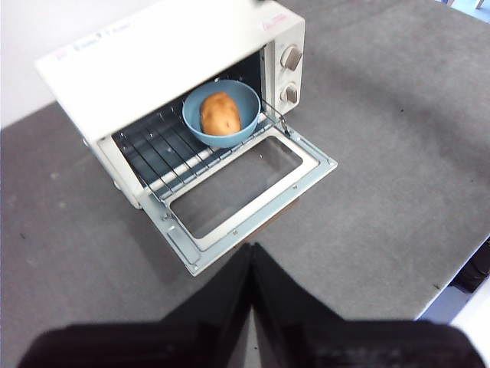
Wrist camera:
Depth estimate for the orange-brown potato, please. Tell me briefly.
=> It's about 21.8 inches away.
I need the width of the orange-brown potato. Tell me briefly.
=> 2.5 inches
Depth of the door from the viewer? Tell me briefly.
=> I'd say 23.3 inches.
